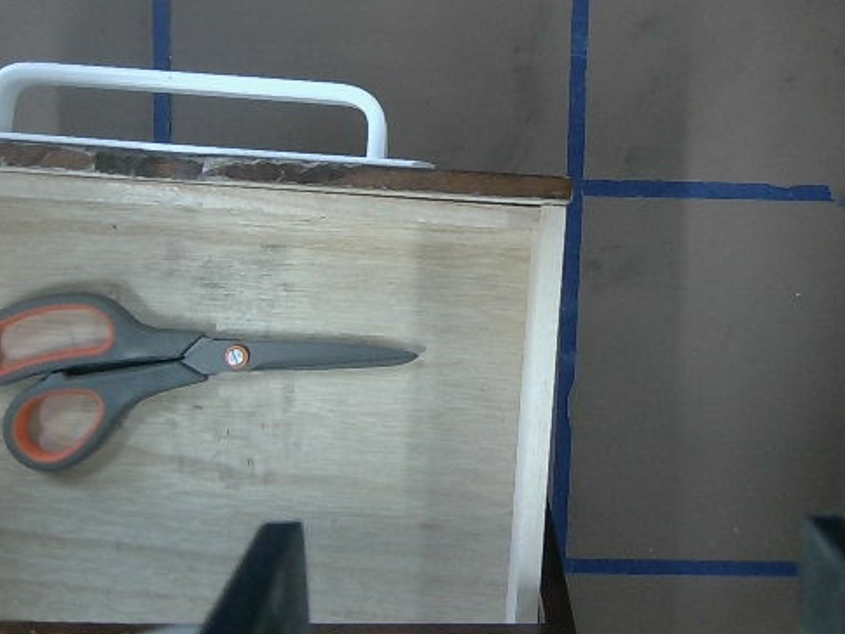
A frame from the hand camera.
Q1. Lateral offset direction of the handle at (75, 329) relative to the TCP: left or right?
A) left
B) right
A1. A)

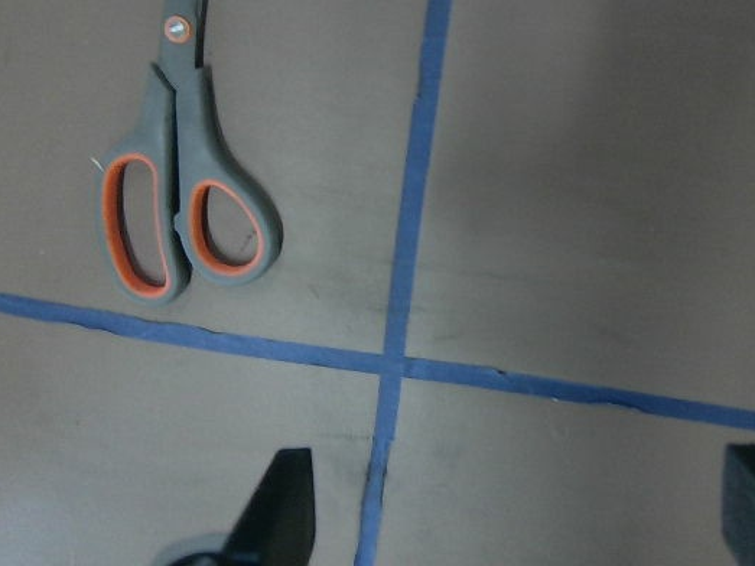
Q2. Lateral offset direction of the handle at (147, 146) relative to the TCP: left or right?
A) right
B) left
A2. B)

